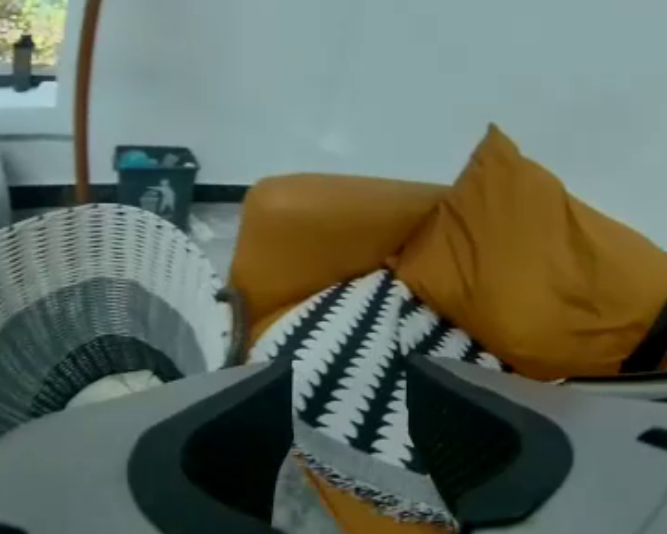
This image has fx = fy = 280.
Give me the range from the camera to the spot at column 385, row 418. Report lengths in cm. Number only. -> 31.4
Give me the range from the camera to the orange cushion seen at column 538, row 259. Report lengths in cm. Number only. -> 39.8
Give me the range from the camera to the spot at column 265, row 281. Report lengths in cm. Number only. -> 37.6
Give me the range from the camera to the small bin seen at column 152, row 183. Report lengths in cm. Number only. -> 75.4
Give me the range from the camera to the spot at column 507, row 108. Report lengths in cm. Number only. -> 61.0
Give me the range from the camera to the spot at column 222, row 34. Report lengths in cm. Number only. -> 68.3
